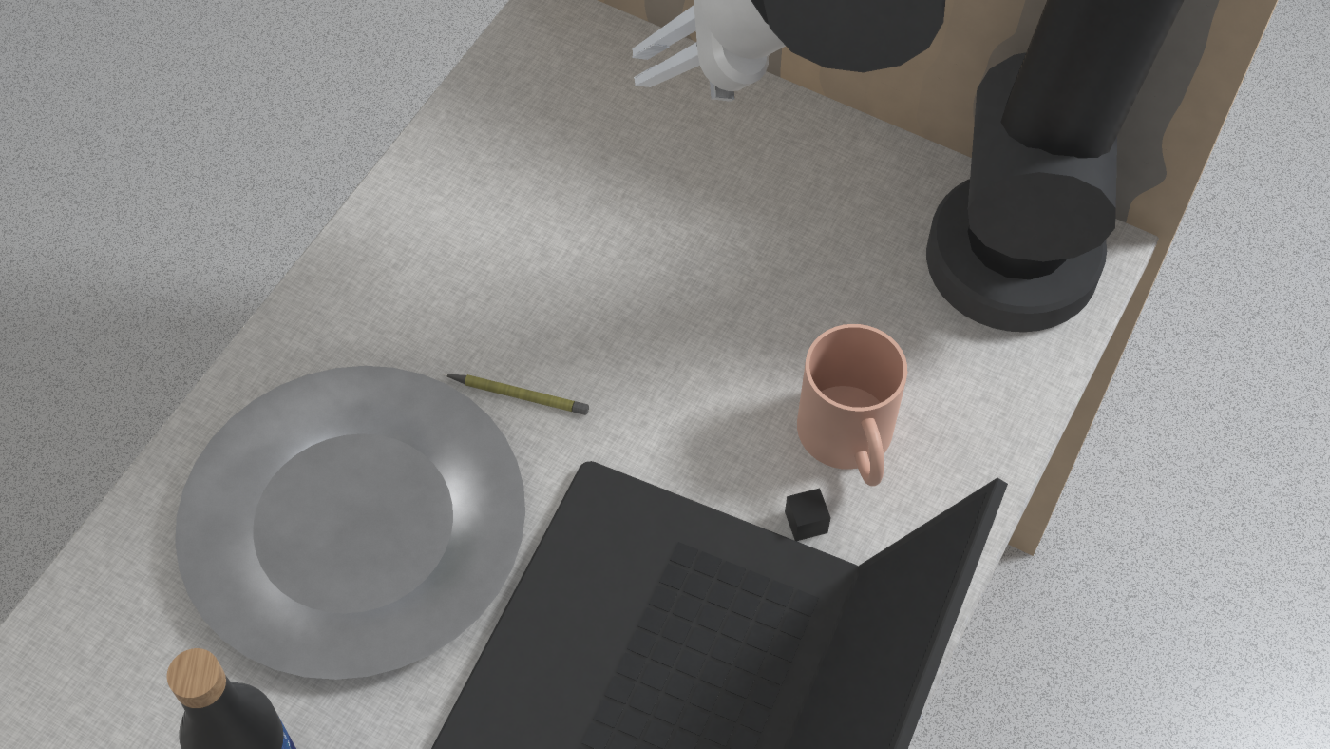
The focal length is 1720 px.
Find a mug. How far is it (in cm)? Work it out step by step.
Pixel: (857, 382)
Edge pixels: (832, 467), (866, 325)
Size in the image = sqrt((866 - 832)**2 + (467 - 325)**2) = 146 px
True size ~ 11.1 cm
Distance from the camera = focal length * true size / size in the image = 1720 * 11.1 / 146 = 130.8 cm
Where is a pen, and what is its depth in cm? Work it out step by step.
Pixel: (521, 393)
Edge pixels: (442, 374), (588, 410)
Size in the image = sqrt((588 - 442)**2 + (410 - 374)**2) = 150 px
True size ~ 12.1 cm
Distance from the camera = focal length * true size / size in the image = 1720 * 12.1 / 150 = 138.7 cm
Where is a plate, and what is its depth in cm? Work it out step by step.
Pixel: (350, 522)
Edge pixels: (178, 565), (521, 479)
Size in the image = sqrt((521 - 178)**2 + (565 - 479)**2) = 354 px
True size ~ 25.7 cm
Distance from the camera = focal length * true size / size in the image = 1720 * 25.7 / 354 = 124.9 cm
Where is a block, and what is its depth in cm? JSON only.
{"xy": [807, 514], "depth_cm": 126.6}
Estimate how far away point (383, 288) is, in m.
1.399
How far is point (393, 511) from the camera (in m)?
1.289
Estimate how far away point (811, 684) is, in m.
1.207
